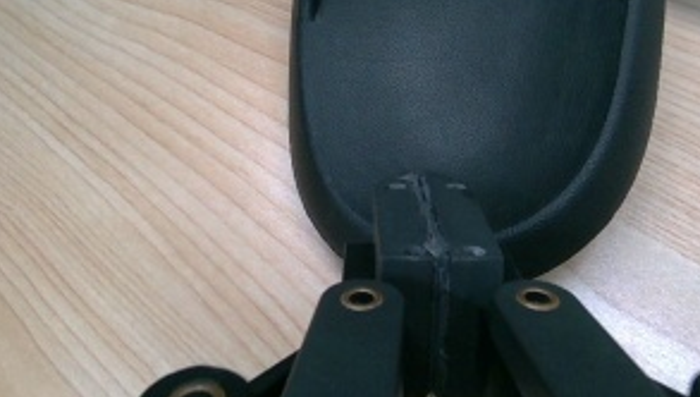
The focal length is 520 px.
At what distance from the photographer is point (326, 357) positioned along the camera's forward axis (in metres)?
0.061

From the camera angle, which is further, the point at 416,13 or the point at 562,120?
the point at 416,13

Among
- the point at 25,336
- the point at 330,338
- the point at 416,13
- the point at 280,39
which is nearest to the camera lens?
the point at 330,338

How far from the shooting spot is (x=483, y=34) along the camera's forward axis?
0.118m

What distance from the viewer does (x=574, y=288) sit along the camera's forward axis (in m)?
0.121

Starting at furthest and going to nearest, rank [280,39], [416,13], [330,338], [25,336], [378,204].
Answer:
[280,39] > [25,336] > [416,13] > [378,204] > [330,338]

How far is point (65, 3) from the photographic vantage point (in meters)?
0.212

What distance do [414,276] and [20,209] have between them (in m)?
0.152

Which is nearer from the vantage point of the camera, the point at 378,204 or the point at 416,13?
the point at 378,204

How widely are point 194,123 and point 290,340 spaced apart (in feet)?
0.258

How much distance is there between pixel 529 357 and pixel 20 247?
16.4cm

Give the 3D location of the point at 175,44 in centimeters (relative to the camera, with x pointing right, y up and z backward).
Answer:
(-6.2, 5.5, -18.7)

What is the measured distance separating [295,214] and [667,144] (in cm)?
10.1

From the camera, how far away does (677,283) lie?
116mm

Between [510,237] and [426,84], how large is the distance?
0.044 m

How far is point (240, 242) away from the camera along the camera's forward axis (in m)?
0.149

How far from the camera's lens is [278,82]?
169 mm

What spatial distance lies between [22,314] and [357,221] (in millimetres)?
114

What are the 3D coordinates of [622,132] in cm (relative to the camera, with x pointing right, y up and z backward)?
(5.0, 1.2, -9.2)

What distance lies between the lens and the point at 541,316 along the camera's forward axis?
0.067 meters

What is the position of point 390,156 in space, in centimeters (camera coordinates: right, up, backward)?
(0.9, 0.9, -11.6)

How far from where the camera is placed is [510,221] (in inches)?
3.78

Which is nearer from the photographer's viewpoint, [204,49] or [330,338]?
[330,338]
